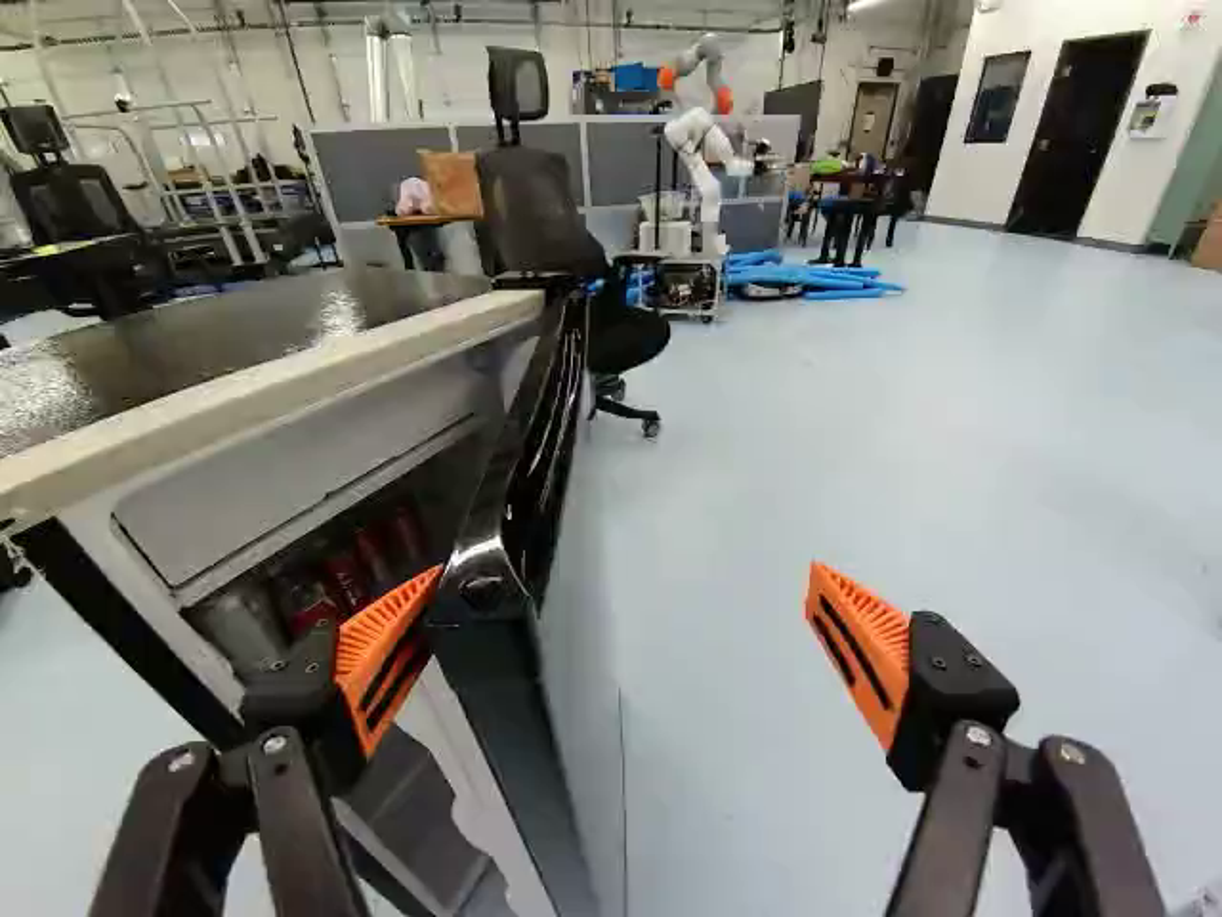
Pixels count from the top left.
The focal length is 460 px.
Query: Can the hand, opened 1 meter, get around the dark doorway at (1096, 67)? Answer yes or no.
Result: yes
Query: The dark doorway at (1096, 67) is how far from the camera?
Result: 4.64 meters
